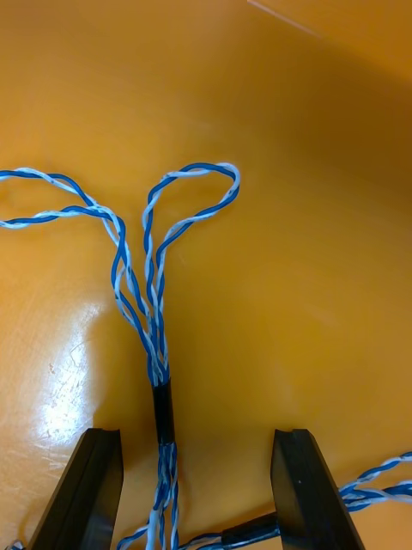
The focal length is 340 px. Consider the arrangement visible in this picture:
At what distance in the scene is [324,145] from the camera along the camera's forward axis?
0.275 feet

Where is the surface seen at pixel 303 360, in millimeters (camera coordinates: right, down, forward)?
(30, 24, 96)

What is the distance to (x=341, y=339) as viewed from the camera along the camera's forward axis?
3.71 inches

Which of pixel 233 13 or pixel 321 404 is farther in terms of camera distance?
pixel 321 404

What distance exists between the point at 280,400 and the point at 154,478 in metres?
0.047

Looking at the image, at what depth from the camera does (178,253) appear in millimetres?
90

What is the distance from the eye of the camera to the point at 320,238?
88 millimetres

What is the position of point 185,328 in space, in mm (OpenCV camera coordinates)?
(-4, 15, 95)

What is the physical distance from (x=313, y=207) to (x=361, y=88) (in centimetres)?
3.0

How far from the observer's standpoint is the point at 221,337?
9.5cm

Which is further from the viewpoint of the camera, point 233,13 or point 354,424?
point 354,424

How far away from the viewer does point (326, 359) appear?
0.313ft

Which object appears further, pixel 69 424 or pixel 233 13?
pixel 69 424

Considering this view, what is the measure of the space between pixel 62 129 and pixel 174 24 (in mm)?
37

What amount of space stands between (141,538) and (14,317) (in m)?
0.082

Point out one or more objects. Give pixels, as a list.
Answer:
- blue-white cable (154, 284)

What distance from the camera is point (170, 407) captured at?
0.098 meters

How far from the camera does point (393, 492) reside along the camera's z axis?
9.8 centimetres
